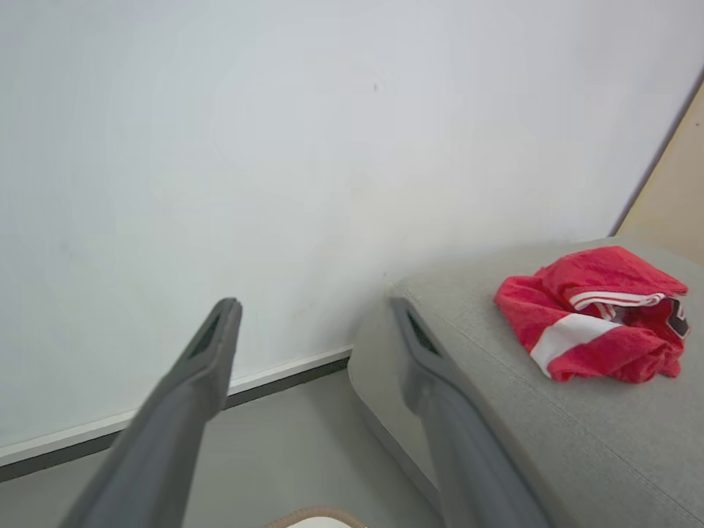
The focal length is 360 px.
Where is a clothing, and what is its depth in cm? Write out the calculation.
Location: (595, 314)
Edge pixels: (591, 249), (591, 376)
Span in pixels = 376 - 249 = 127 px
True span ≈ 15.4 cm
Depth = focal length · true span / span in pixels = 360 · 15.4 / 127 = 43.7 cm
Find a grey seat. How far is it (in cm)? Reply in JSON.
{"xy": [650, 452], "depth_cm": 35.0}
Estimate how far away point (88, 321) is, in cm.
47.3
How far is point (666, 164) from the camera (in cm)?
117.2
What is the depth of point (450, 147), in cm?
66.6
